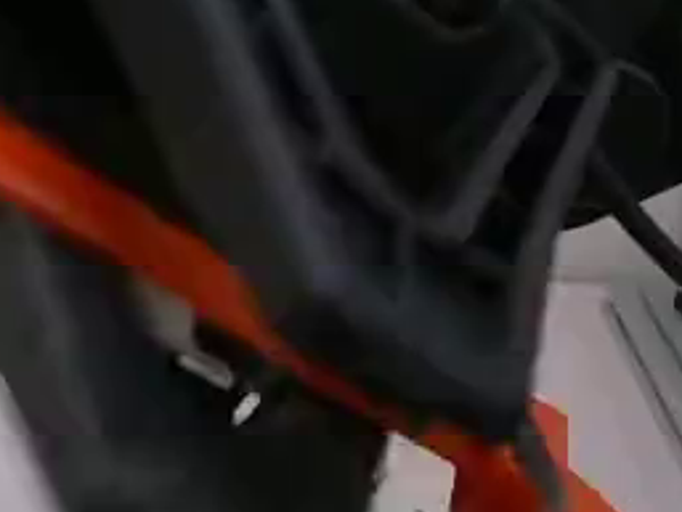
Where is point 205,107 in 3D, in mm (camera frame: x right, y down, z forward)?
(-8, -9, 67)

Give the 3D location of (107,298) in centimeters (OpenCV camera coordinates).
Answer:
(-1.5, 0.3, 7.2)

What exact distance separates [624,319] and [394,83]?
847 mm

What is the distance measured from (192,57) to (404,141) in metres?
0.045

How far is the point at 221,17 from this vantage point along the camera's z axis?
71 mm

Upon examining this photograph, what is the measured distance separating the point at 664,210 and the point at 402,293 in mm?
955

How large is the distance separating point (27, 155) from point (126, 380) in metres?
0.022

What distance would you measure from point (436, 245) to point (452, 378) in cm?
1.2

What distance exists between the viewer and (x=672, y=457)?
76.1 cm

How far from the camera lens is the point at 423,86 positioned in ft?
0.362

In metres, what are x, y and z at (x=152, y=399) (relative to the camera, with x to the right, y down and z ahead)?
(-0.011, 0.009, 0.066)

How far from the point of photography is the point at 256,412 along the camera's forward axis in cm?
7.4

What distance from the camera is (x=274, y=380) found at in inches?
2.97

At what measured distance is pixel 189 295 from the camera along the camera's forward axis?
0.253 ft

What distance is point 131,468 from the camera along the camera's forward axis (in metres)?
0.060

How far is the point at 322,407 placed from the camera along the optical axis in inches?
2.99

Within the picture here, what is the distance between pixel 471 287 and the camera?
0.070m
